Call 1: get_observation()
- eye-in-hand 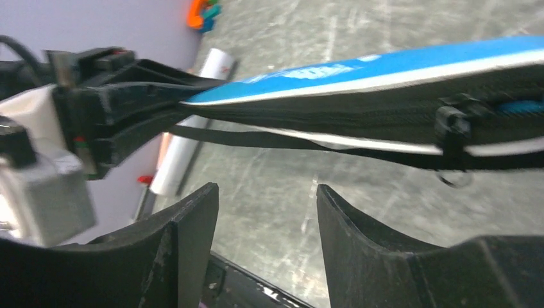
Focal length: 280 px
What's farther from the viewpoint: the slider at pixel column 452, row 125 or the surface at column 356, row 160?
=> surface at column 356, row 160
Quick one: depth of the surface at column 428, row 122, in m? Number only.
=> 0.094
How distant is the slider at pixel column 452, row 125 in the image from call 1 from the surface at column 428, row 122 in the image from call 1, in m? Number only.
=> 0.007
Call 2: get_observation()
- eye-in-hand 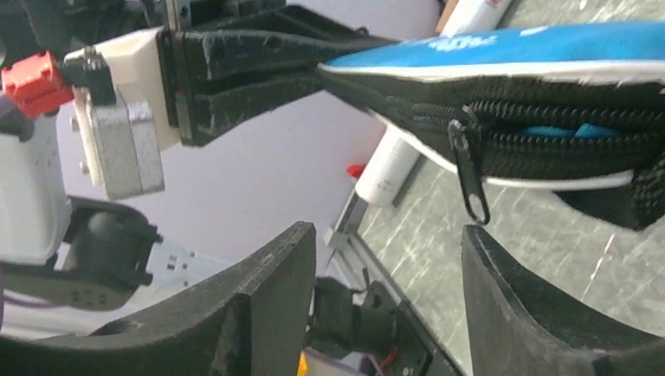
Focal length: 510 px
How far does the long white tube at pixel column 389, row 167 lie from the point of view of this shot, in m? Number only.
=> 0.781
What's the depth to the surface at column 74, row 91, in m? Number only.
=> 0.221
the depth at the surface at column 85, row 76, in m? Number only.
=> 0.215
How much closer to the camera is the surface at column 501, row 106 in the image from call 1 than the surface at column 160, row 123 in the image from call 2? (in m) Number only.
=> 0.189
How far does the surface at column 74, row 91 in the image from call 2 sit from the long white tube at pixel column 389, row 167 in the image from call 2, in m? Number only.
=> 0.592
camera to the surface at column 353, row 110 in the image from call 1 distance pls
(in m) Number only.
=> 0.111
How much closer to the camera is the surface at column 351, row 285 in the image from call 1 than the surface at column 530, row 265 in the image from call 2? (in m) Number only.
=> 0.436
